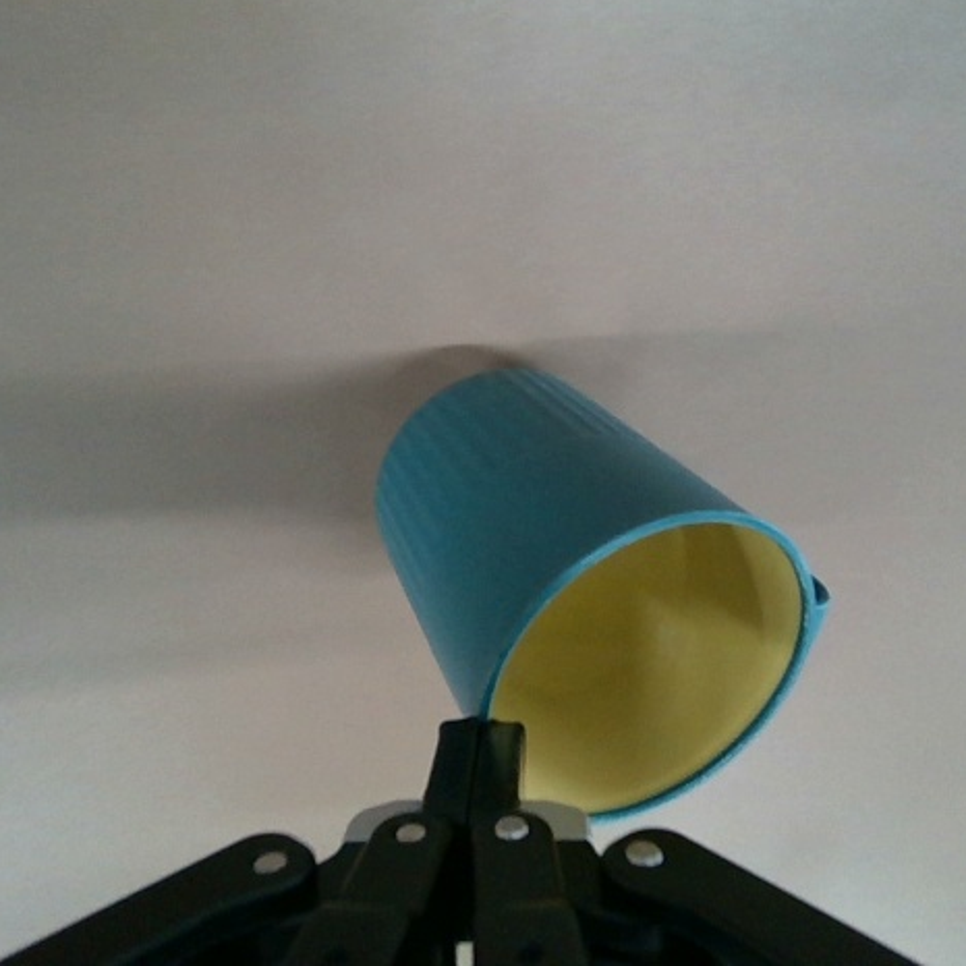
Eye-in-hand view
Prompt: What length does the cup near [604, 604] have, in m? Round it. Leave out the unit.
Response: 0.12

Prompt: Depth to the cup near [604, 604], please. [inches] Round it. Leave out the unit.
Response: 9

